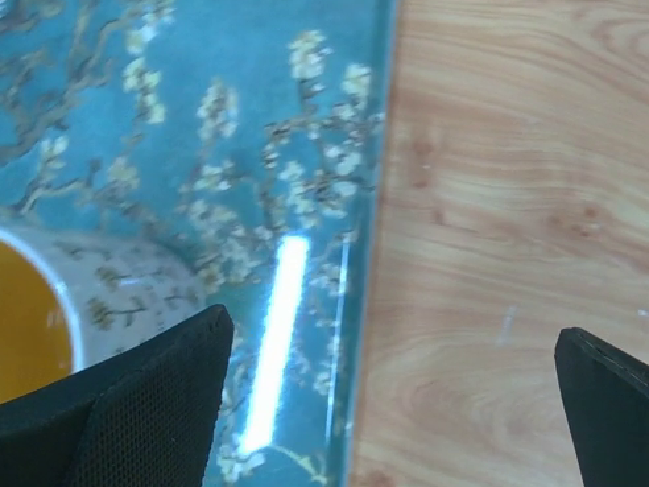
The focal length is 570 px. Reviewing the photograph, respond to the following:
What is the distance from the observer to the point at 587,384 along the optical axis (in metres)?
0.12

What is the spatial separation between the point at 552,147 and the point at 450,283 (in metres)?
0.09

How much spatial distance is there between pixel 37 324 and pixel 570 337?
23.9 centimetres

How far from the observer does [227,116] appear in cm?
30.5

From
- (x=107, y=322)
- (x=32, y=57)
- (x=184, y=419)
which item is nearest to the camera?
(x=184, y=419)

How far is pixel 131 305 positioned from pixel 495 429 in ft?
0.61

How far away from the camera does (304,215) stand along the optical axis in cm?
29.6

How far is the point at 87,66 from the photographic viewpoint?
318mm

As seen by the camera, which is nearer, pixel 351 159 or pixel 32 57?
pixel 351 159

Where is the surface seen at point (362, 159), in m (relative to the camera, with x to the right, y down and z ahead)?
(0.020, -0.043, 0.294)

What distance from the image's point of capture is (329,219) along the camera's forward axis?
0.967 ft

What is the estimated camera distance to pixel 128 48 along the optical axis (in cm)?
31.5

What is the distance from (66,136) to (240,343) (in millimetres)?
142

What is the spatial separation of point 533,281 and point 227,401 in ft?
0.56

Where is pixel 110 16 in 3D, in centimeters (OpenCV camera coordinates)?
(-11.1, -11.8, 31.8)

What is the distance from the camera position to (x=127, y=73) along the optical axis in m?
0.31

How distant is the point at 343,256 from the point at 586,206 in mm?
128

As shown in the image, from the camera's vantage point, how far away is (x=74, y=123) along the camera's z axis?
12.47 inches

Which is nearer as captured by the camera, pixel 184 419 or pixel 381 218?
pixel 184 419

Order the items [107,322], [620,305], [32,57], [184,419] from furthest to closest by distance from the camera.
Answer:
[32,57] → [620,305] → [107,322] → [184,419]

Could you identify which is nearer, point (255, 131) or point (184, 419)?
point (184, 419)

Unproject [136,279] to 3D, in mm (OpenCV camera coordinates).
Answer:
(-73, 14, 233)

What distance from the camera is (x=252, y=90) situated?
30.4 centimetres
